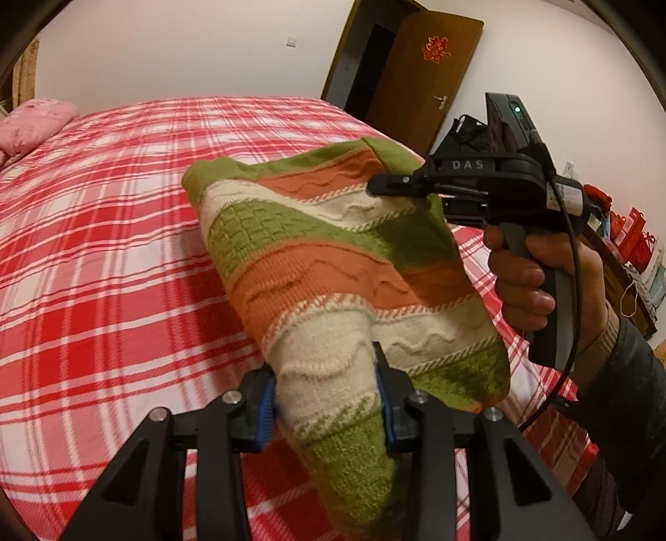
**Who's farther from the camera here, the spot at pixel (531, 374) or the spot at pixel (528, 328)?**
The spot at pixel (531, 374).

**The spot at pixel (291, 471) is how far from the camera? [metres]**
0.127 m.

**The spot at pixel (196, 394) is how far from the camera? [metres]**
0.144 m.

**Which one is less deep in the scene, the spot at pixel (452, 146) or the spot at pixel (513, 229)?**
The spot at pixel (513, 229).

**what is distance of the spot at pixel (496, 445) to the camera
[metres]**
0.051 m.

**What's the as-the-crow-flies distance from the spot at pixel (291, 471) to the spot at pixel (513, 229)? [metres]**
0.222 m.

